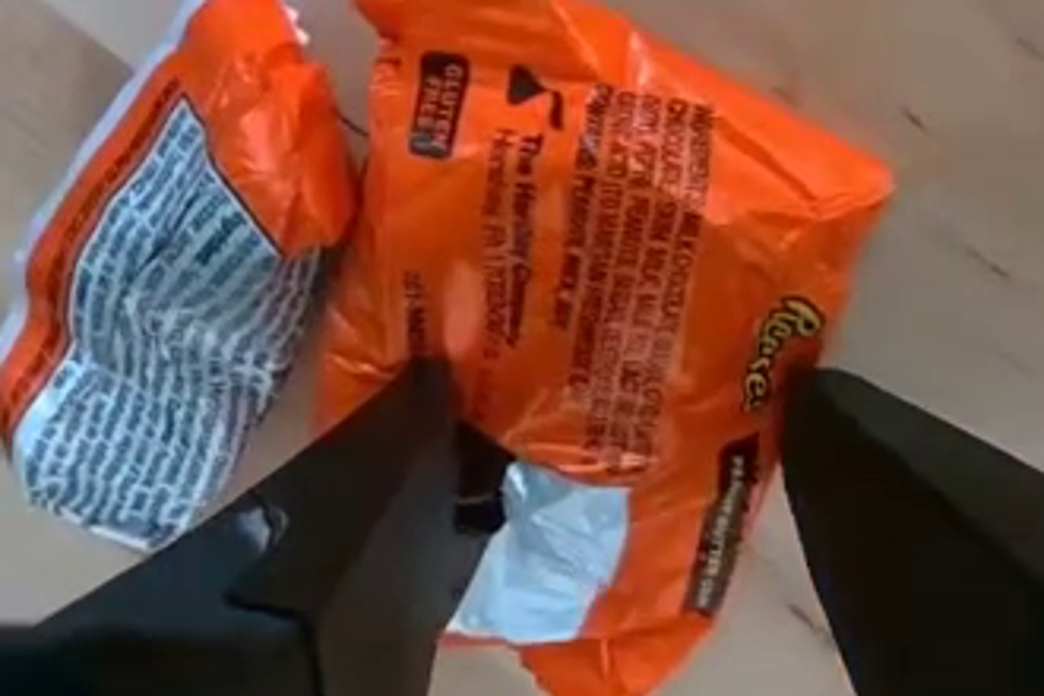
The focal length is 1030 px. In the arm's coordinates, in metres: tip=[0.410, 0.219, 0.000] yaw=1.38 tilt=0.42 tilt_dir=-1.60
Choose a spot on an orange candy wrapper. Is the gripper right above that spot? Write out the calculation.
Orange candy wrapper: pixel (609, 232)
Spot straight below the gripper: (649, 416)
Gap right in the picture: about -0.001 m
Gap up in the picture: about 0.025 m
Picture right, in the arm's axes = (cos(yaw), sin(yaw)) = (cos(1.38), sin(1.38)) = (0.190, 0.982)
Picture up, in the arm's axes = (-sin(yaw), cos(yaw)) = (-0.982, 0.190)
Move = gap right * picture right + gap up * picture up = -0.001 * (0.190, 0.982) + 0.025 * (-0.982, 0.190) = (-0.025, 0.004) m
Goal = tip + move = (0.410, 0.219) + (-0.025, 0.004) = (0.385, 0.223) m
Length of the move = sqrt((-0.025)^2 + 0.004^2) = 0.025 m
Lined up (within 0.02 m)? 0.025 >= 0.02, so no
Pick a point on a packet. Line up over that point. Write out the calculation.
Packet: pixel (188, 226)
Spot straight below the gripper: (649, 416)
Gap right in the picture: about -0.041 m
Gap up in the picture: about 0.022 m
Picture right, in the arm's axes = (cos(yaw), sin(yaw)) = (cos(1.38), sin(1.38)) = (0.190, 0.982)
Picture up, in the arm's axes = (-sin(yaw), cos(yaw)) = (-0.982, 0.190)
Move = gap right * picture right + gap up * picture up = -0.041 * (0.190, 0.982) + 0.022 * (-0.982, 0.190) = (-0.029, -0.036) m
Goal = tip + move = (0.410, 0.219) + (-0.029, -0.036) = (0.381, 0.183) m
Length of the move = sqrt((-0.029)^2 + (-0.036)^2) = 0.046 m
Already lined up (within 0.02 m)? 0.046 >= 0.02, so no
